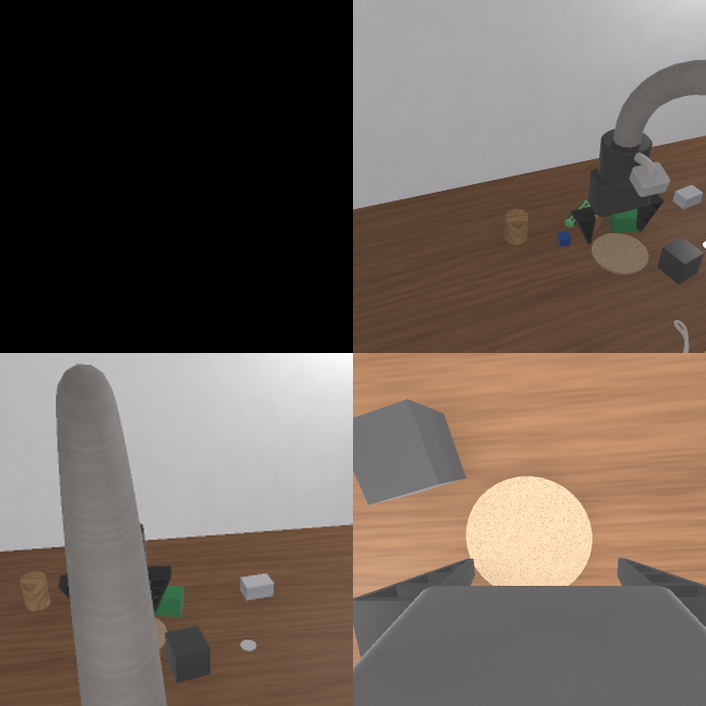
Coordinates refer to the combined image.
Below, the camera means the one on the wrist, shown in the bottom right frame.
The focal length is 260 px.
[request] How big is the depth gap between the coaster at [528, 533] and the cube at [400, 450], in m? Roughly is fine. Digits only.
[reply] 0.05
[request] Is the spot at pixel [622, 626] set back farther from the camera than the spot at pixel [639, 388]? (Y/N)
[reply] N
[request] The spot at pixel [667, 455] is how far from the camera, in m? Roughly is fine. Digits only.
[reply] 0.18
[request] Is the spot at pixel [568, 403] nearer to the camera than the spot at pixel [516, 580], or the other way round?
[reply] spot at pixel [568, 403]
